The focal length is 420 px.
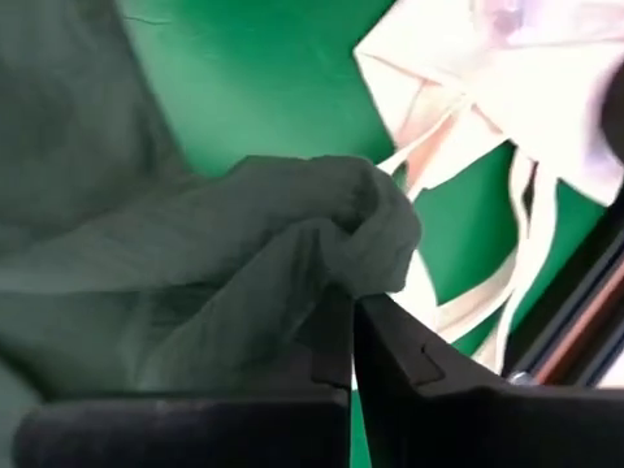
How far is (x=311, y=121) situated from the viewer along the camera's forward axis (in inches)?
8.63

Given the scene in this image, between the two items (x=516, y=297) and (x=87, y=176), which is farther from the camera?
(x=516, y=297)

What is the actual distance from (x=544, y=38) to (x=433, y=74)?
62 millimetres

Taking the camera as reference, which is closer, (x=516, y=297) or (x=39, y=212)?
(x=39, y=212)

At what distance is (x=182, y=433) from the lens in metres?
0.034

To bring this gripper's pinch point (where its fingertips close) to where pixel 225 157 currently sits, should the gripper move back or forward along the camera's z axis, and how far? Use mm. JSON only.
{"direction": "forward", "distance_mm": 99}

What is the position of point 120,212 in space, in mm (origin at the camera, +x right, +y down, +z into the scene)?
(-87, -10, 191)

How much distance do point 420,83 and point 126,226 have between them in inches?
6.58

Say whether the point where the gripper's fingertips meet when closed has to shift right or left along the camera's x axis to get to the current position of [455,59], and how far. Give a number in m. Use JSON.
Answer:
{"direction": "right", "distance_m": 0.068}

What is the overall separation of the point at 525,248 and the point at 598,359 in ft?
0.370

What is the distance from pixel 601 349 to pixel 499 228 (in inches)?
4.82

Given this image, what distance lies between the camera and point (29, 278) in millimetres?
180

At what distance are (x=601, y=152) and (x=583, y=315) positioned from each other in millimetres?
109

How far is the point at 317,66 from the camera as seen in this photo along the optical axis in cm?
21.6

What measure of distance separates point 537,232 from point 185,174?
21.0cm

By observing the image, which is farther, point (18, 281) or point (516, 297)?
point (516, 297)

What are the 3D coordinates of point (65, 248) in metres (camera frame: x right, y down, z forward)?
(-0.108, 0.007, 0.183)

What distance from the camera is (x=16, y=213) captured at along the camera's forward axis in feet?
0.606

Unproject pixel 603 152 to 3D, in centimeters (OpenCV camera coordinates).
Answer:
(18.8, -5.2, 26.9)

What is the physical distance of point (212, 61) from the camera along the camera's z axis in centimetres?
19.9

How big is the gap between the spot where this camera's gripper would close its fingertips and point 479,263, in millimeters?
182

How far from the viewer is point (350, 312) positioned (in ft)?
0.275

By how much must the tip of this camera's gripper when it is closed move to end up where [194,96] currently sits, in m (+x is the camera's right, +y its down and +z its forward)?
(-0.066, -0.084, 0.090)

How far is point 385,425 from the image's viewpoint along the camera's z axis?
7.9 centimetres

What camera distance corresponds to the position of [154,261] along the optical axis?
7.14 inches
